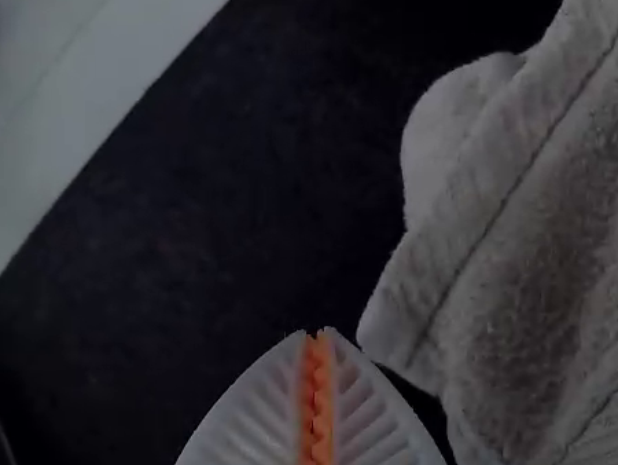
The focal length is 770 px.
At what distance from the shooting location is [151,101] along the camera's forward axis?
1.217 feet

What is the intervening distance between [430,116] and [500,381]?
6.3 centimetres

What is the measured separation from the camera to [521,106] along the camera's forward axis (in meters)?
0.135

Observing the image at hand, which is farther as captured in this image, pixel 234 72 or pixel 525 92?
pixel 234 72

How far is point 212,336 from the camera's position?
10.55 inches

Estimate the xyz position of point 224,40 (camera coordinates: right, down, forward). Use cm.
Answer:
(-4.0, -9.0, 34.9)

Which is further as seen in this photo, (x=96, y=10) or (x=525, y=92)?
(x=96, y=10)

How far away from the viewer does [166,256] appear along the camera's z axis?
0.306 m

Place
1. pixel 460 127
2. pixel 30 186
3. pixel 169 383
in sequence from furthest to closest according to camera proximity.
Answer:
pixel 30 186 > pixel 169 383 > pixel 460 127

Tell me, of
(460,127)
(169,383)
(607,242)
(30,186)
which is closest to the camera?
(607,242)

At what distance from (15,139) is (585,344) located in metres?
0.506

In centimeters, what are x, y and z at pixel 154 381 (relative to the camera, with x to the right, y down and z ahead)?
(-5.9, 5.7, 28.0)

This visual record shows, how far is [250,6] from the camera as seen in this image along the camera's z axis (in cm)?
34.8

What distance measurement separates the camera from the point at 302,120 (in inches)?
11.20

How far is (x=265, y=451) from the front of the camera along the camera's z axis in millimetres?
118

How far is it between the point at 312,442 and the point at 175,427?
154 millimetres

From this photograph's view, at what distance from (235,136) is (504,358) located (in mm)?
195

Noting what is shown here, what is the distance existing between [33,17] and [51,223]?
1.187 ft

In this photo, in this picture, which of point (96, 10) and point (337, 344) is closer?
point (337, 344)

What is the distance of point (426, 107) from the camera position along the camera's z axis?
16.9 centimetres

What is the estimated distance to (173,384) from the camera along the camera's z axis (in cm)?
27.1

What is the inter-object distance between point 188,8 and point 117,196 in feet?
0.470

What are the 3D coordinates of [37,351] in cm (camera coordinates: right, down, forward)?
(-13.3, 5.9, 34.9)
